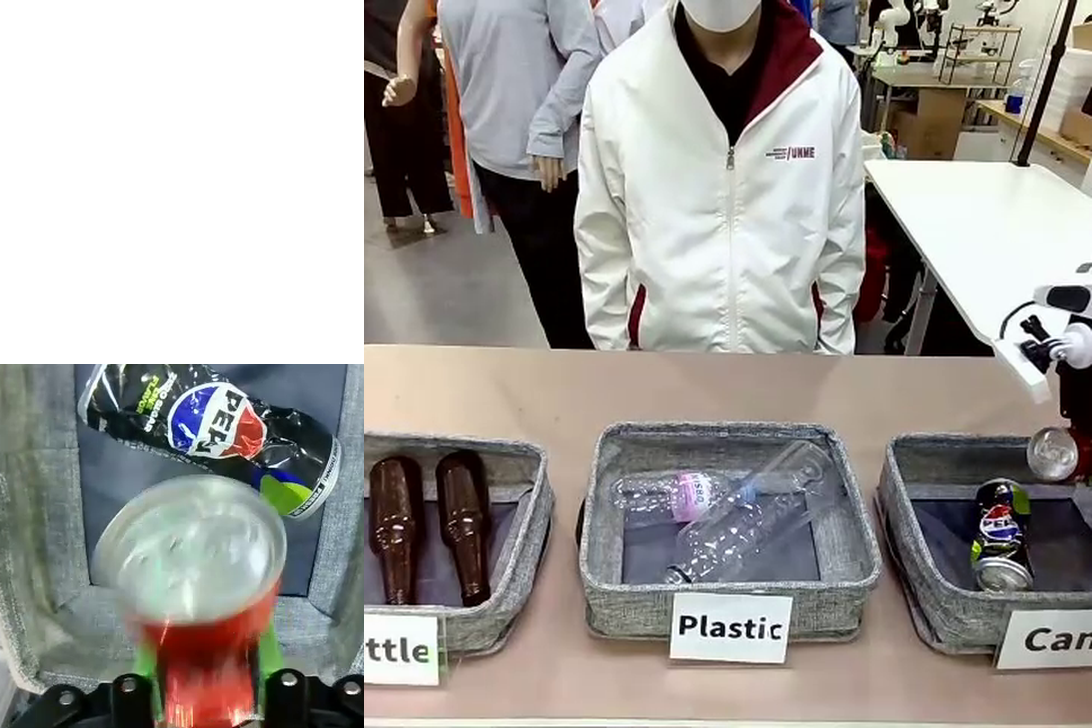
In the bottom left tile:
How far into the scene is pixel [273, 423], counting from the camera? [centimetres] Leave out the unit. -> 19.1
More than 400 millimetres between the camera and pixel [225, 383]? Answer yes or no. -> No.
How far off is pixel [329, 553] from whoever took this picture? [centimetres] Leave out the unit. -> 26.8
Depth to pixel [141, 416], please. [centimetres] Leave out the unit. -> 19.2
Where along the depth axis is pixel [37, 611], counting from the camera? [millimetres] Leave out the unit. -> 263
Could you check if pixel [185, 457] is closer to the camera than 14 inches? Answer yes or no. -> Yes.
